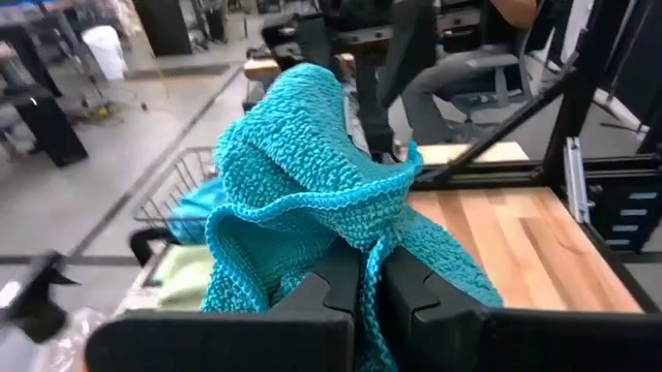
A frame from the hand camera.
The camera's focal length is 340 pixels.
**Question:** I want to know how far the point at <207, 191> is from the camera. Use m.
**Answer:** 0.59

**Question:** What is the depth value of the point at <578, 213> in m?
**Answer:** 0.60

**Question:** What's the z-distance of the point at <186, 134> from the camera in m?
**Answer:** 3.08

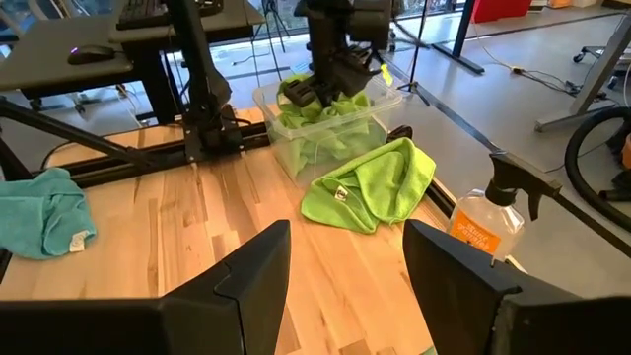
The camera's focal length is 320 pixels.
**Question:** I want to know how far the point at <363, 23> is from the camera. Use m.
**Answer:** 0.48

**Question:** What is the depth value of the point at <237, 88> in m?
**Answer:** 2.81

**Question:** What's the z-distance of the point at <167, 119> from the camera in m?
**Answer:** 1.04

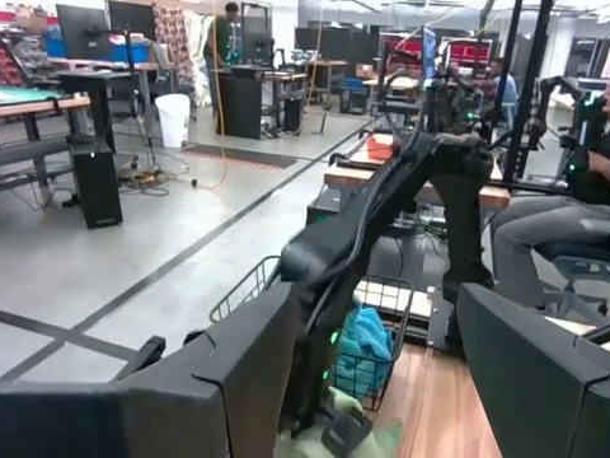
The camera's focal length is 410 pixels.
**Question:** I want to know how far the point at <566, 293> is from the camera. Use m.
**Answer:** 2.00

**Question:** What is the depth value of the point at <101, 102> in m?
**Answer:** 3.97

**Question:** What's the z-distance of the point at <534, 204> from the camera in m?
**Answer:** 1.89

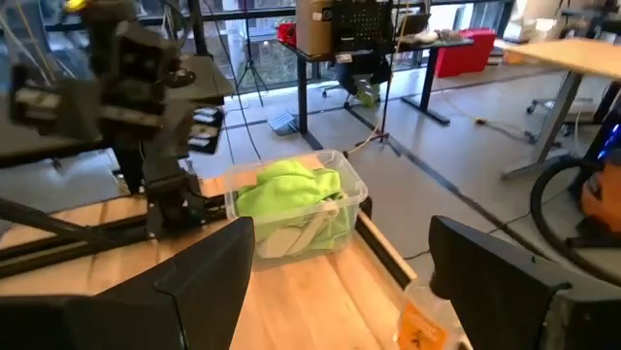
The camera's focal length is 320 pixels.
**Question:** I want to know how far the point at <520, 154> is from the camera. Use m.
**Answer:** 2.66

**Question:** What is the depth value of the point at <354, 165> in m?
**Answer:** 2.56

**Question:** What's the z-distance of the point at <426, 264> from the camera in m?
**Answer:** 1.70

